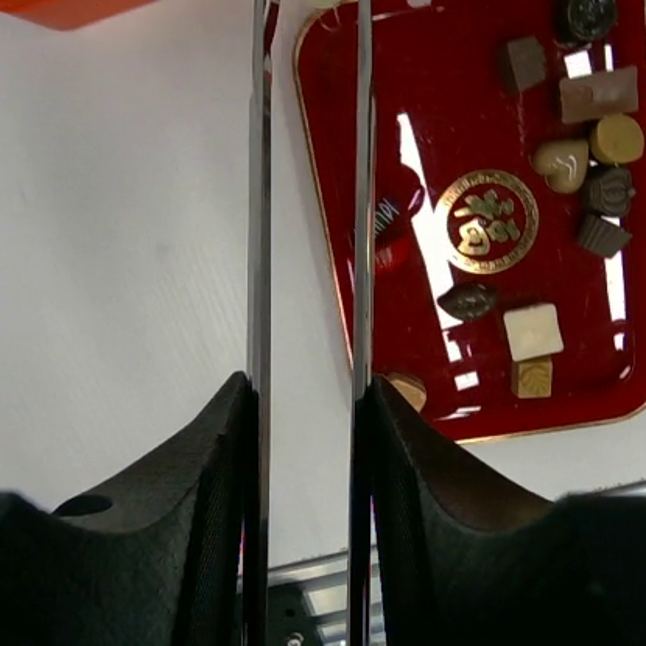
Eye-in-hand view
1. Someone directly in front of the camera, looking back at it, wants to face the round gold emblem. Should they turn right or left?
Left
2. If the gripper swept sideways toward the round gold emblem, which of its sides, right or left, would the gripper reach last, as seen from the camera?
Right
